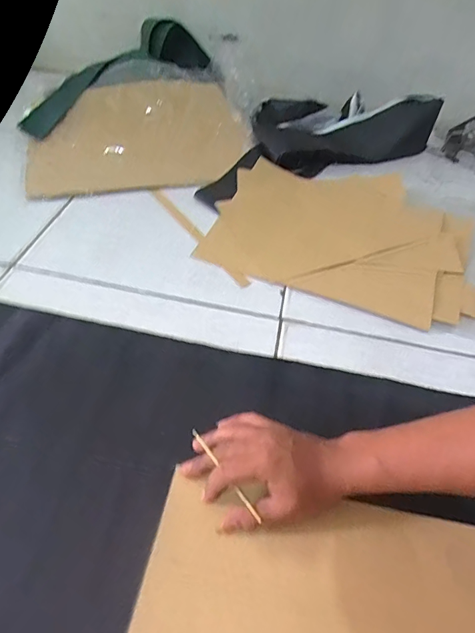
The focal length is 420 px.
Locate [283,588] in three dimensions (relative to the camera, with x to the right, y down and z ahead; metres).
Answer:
(0.041, 0.239, 0.369)

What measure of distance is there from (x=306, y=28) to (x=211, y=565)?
1179mm

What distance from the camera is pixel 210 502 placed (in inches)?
15.79

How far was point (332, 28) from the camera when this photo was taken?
3.286 feet

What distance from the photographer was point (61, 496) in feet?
1.46

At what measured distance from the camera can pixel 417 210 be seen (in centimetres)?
76.4

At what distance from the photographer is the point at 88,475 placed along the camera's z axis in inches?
18.16

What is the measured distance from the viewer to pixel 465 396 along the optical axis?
1.724 feet

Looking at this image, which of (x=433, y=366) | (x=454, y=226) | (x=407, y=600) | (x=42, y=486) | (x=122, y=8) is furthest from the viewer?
(x=122, y=8)

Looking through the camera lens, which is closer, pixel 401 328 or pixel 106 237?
pixel 401 328

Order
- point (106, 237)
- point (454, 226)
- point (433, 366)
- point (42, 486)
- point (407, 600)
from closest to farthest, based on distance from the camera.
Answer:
point (407, 600) < point (42, 486) < point (433, 366) < point (106, 237) < point (454, 226)

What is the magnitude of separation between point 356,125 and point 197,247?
1.800ft

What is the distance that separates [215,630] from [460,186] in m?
0.90

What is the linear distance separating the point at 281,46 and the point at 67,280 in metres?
0.94

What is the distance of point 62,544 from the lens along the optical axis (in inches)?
16.64

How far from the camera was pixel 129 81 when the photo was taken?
875mm

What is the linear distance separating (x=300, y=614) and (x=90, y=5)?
1.26m

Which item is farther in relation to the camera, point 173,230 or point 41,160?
point 41,160

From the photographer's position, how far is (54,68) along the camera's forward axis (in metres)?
1.09

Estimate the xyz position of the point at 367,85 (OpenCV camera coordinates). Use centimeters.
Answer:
(35.4, -62.8, 114.3)

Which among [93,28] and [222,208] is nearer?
[222,208]

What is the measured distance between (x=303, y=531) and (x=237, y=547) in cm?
6.3

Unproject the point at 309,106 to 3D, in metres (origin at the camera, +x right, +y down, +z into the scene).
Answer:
(0.159, -0.466, 0.934)
